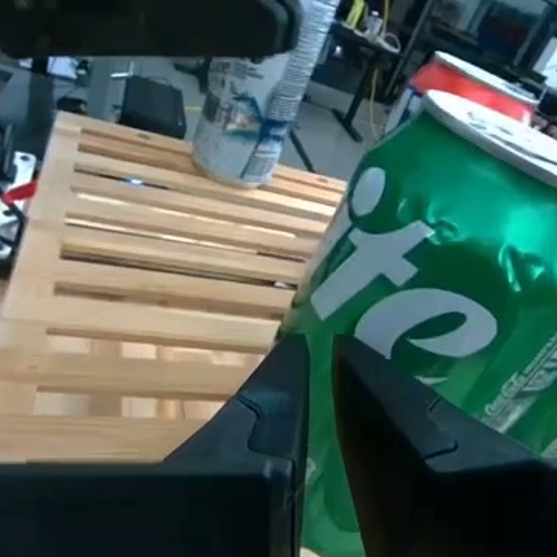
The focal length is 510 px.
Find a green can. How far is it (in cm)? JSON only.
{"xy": [469, 271], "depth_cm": 9.5}
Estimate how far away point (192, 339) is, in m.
0.20
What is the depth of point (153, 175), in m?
0.30
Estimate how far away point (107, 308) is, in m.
0.20
